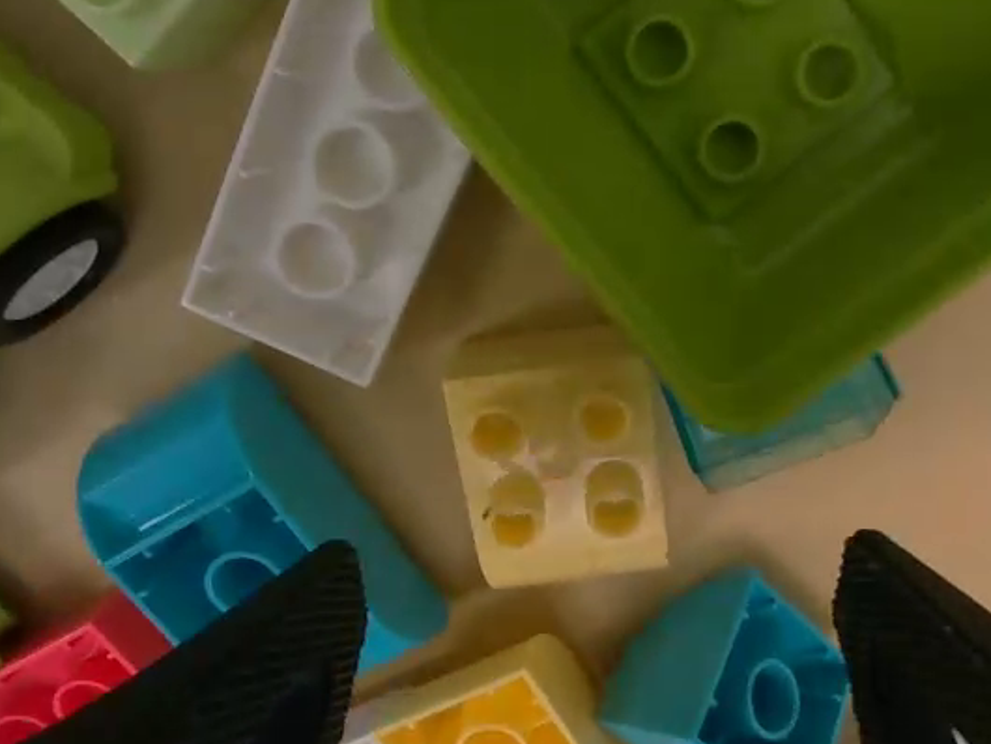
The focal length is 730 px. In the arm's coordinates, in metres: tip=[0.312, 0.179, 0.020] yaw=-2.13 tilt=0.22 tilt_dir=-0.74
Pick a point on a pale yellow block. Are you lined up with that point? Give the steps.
Pale yellow block: pixel (560, 483)
Spot straight below the gripper: (596, 485)
Gap right in the picture ≈ -0.006 m
Gap up in the picture ≈ 0.000 m
Picture right, in the arm's axes = (cos(yaw), sin(yaw)) = (cos(-2.13), sin(-2.13)) = (-0.531, -0.848)
Picture up, in the arm's axes = (-sin(yaw), cos(yaw)) = (0.848, -0.531)
Move = gap right × picture right + gap up × picture up = -0.006 × (-0.531, -0.848) + 0.000 × (0.848, -0.531) = (0.003, 0.005) m
Goal = tip + move = (0.312, 0.179) + (0.003, 0.005) = (0.315, 0.184) m
Length of the move = √(0.003² + 0.005²) = 0.006 m
Lined up (within 0.02 m)? 0.006 < 0.02, so yes
